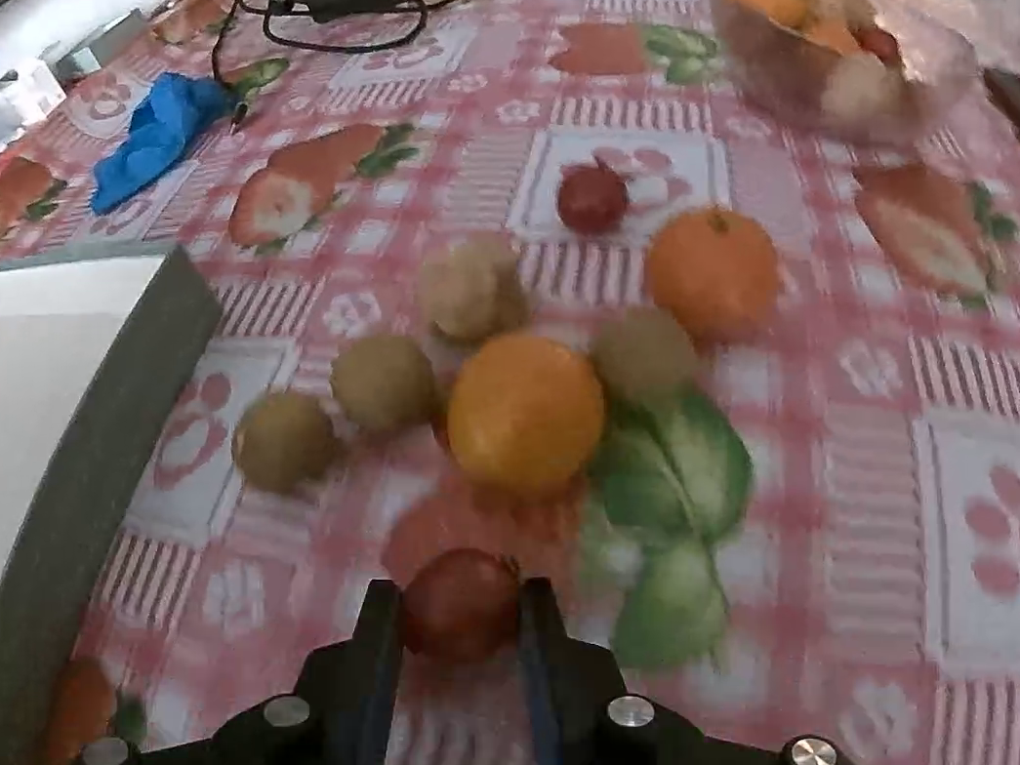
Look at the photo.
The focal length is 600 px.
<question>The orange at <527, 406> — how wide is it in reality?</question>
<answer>34 millimeters</answer>
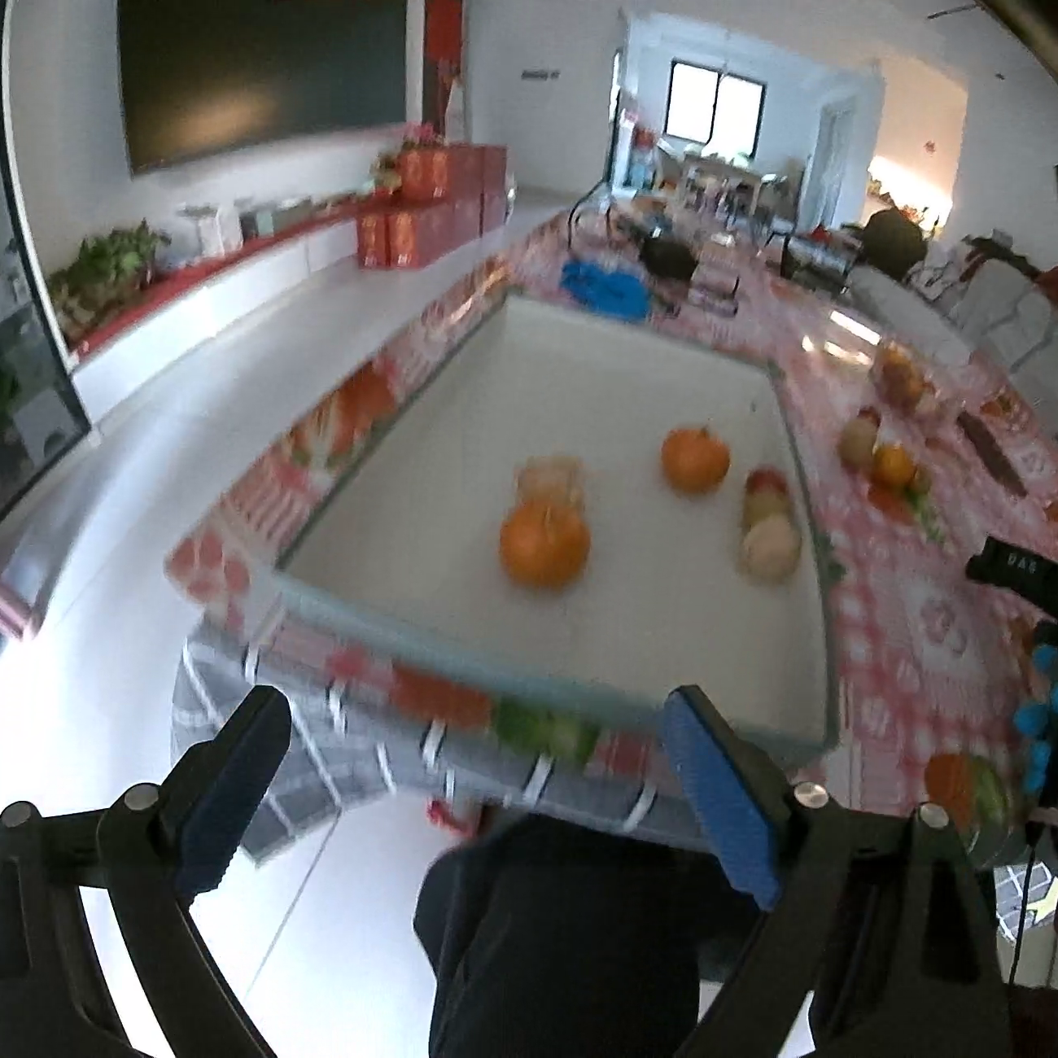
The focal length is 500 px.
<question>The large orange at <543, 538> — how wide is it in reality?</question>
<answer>35 millimeters</answer>
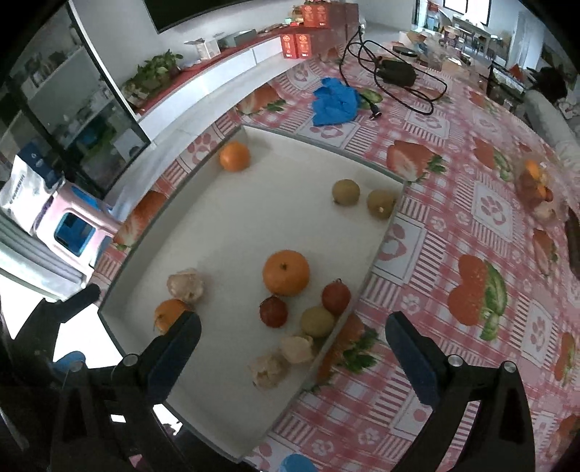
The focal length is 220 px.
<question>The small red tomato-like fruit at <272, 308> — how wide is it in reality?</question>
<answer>25 millimeters</answer>
